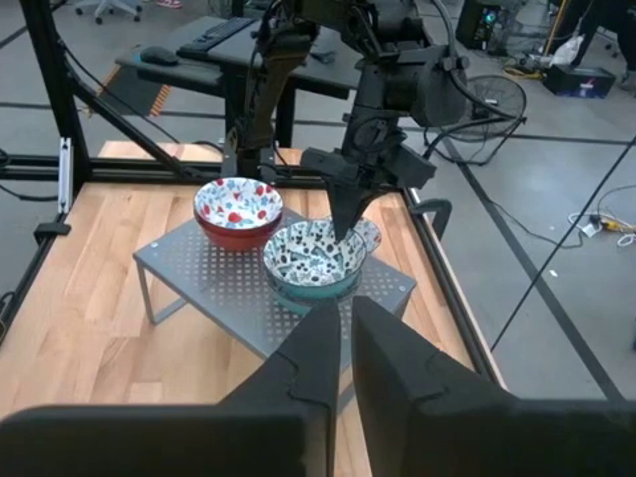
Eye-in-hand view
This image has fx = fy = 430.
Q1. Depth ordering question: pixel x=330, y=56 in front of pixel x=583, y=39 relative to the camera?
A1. yes

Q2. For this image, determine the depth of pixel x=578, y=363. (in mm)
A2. 1748 millimetres

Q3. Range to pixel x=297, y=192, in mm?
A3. 976 millimetres

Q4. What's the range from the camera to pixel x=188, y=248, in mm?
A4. 591 millimetres

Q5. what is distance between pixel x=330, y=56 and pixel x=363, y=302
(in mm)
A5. 1294 millimetres

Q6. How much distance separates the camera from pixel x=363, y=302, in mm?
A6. 101 millimetres

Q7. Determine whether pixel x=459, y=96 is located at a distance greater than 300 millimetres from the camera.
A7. yes

